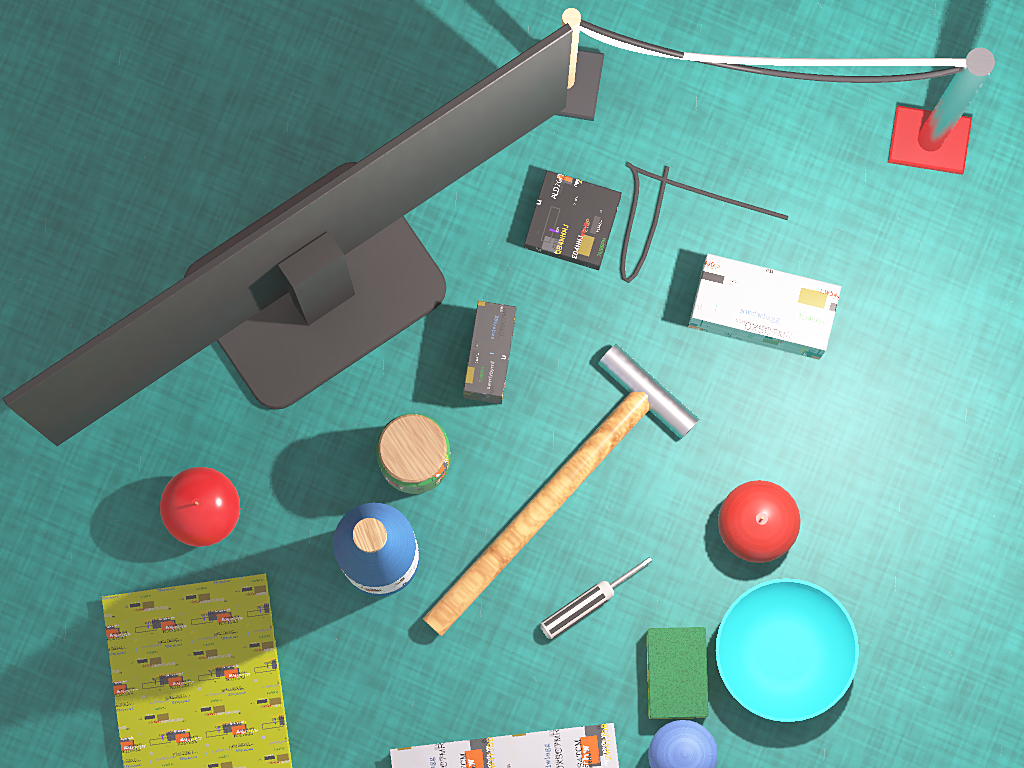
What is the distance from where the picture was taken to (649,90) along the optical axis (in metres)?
3.674

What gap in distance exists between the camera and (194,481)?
140.28 inches

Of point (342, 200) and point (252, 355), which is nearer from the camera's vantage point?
point (342, 200)

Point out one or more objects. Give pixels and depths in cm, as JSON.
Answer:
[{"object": "bottle", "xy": [376, 549], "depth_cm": 332.1}]

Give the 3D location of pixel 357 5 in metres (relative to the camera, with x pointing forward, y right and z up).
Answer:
(3.683, -0.153, 0.374)

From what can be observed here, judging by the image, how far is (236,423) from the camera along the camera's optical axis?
3.636 meters

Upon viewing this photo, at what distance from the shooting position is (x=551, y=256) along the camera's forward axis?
365.4 cm

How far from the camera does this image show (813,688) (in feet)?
11.805

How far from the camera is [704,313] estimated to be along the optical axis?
140.66 inches

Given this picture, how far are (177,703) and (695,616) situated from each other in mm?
508

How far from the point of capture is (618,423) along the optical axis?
3.611 metres

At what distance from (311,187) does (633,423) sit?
392 mm

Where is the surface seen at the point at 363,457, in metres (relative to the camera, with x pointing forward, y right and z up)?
(3.632, -0.145, -0.072)

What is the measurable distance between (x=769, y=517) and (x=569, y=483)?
0.654 feet

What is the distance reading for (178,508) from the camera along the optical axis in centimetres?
355.8

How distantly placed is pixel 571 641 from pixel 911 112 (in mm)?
617

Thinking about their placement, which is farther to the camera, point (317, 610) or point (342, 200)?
point (317, 610)
